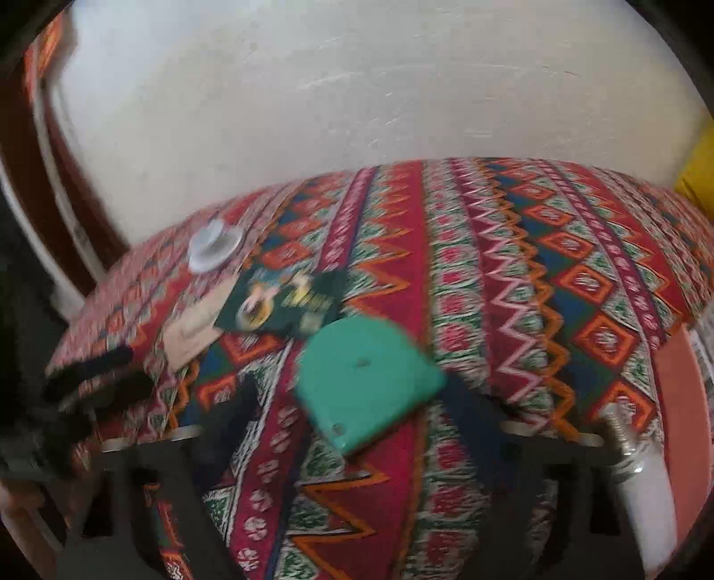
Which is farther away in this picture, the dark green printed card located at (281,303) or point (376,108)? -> point (376,108)
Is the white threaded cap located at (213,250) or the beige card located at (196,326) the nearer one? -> the beige card
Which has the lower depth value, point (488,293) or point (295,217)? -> point (488,293)
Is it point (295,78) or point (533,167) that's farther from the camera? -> point (295,78)
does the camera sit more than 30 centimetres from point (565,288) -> no
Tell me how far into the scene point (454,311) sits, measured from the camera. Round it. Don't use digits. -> thirteen centimetres
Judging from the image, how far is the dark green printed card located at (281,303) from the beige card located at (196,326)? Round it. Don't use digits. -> eight centimetres
